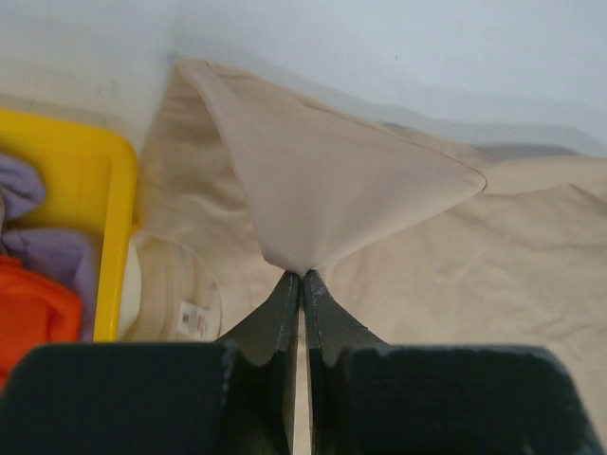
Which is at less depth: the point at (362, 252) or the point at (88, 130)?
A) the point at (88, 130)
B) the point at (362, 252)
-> A)
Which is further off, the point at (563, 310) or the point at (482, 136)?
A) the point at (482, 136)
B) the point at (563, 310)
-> B)
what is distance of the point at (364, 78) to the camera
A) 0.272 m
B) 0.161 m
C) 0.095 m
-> A)
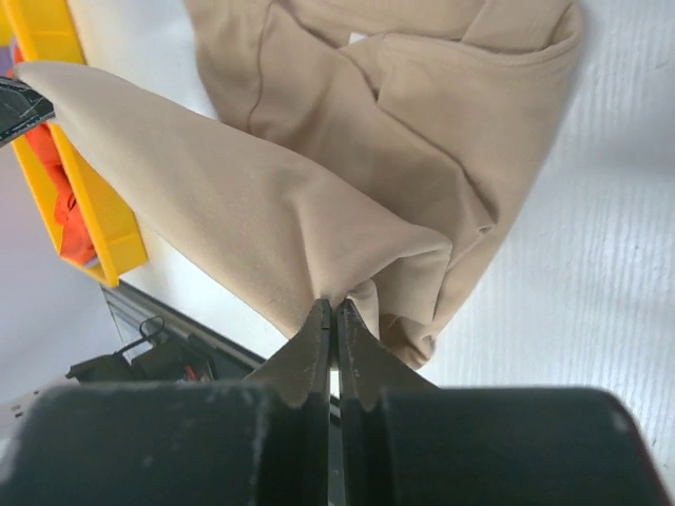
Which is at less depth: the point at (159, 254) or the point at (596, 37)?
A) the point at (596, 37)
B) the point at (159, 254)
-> A)
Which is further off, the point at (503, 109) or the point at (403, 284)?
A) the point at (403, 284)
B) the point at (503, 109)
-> A)
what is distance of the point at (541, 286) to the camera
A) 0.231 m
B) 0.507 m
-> A)
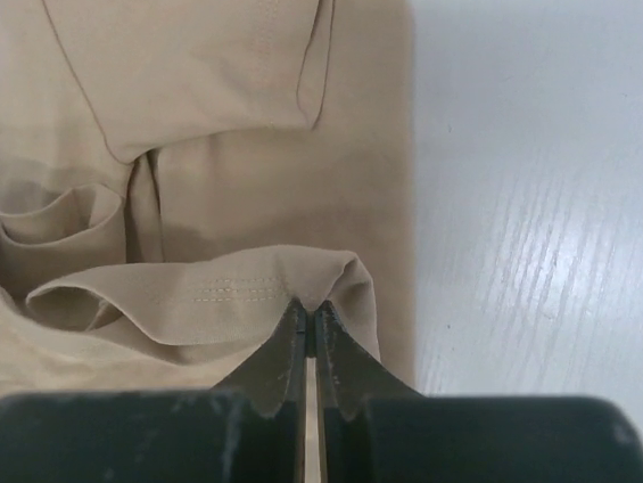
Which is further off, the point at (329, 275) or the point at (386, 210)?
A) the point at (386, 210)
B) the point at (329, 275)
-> A)
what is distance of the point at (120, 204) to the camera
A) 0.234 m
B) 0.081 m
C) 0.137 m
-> A)
